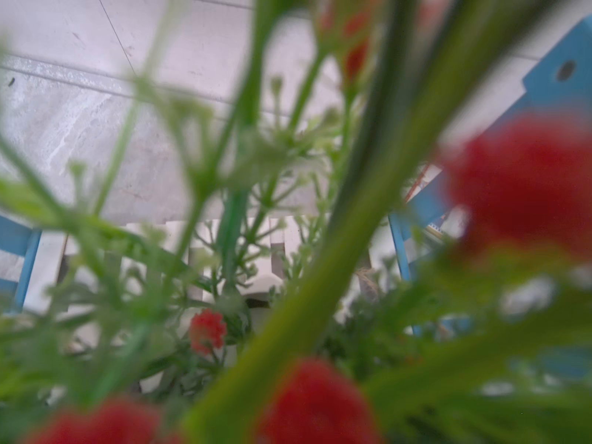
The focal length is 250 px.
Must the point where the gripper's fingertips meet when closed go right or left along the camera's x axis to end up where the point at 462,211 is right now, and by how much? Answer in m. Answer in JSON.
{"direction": "right", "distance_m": 0.040}

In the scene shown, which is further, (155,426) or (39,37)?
(39,37)

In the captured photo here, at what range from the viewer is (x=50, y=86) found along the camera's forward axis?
0.769 feet

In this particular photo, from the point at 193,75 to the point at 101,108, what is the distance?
4.41 inches

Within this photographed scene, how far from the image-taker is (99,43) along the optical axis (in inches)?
7.68

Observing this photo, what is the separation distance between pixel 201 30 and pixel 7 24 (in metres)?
0.177

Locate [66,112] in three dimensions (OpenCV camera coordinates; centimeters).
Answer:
(-23.6, -10.5, 23.1)

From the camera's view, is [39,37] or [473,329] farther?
[39,37]

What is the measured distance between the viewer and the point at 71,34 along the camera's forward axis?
192mm

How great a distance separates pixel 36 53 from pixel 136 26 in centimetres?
11.9

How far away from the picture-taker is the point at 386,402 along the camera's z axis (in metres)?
0.070

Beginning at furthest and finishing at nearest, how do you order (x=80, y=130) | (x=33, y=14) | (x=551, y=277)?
(x=80, y=130) → (x=33, y=14) → (x=551, y=277)

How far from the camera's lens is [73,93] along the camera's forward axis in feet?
0.771

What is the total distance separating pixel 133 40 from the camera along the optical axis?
0.191 meters

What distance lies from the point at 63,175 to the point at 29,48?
111 mm

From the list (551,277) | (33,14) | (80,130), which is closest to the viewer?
(551,277)

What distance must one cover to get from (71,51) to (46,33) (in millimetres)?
18

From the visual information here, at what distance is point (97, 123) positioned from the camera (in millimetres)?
231

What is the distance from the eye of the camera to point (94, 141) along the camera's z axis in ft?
0.739

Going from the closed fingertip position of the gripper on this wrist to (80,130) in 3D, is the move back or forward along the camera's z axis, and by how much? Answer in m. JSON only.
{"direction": "forward", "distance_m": 0.134}

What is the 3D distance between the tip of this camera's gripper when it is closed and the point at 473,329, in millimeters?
70

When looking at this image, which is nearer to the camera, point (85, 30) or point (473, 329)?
point (473, 329)

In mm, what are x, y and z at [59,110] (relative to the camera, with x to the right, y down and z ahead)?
(-244, -107, 231)

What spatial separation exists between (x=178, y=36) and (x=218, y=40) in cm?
3.2

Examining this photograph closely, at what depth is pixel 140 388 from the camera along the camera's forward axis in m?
0.092

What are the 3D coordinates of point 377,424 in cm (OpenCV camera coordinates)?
(2.1, 5.0, 6.8)

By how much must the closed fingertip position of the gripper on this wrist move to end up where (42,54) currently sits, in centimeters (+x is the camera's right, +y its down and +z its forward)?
(-22.3, -19.8, 11.4)
